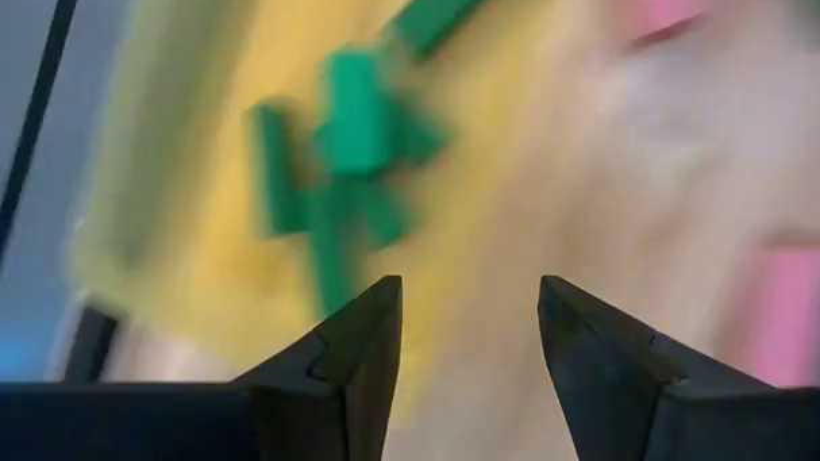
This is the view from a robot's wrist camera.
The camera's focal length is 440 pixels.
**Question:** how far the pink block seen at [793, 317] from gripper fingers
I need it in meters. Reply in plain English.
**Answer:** Distance from the claw tips to the pink block seen at [793, 317] is estimated at 0.173 m.

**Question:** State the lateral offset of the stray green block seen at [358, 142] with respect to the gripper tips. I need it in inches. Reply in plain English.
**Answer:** I need to move sideways to line up with the stray green block seen at [358, 142], and the move is 1.9 in to the left.

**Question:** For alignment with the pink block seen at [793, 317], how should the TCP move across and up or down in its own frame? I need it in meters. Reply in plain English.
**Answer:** The in-plane displacement from the gripper axis to the pink block seen at [793, 317] amounts to 0.149 m to the right and 0.051 m down.

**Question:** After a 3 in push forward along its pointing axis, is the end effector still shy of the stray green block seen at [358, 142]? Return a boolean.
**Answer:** true

